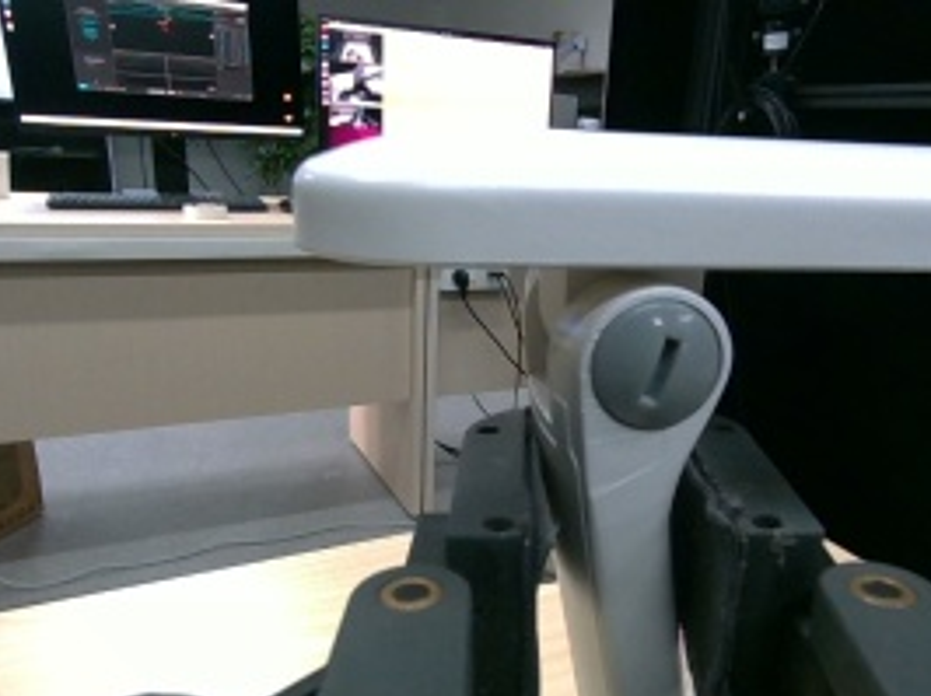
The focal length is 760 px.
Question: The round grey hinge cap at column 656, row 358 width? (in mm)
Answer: That'd be about 14 mm.

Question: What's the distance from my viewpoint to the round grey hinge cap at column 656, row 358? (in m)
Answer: That's 0.077 m.

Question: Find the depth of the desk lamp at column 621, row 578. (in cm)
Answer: 8.8 cm.

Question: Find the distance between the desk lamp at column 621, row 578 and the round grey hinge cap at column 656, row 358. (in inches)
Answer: Close to 1.1 in.

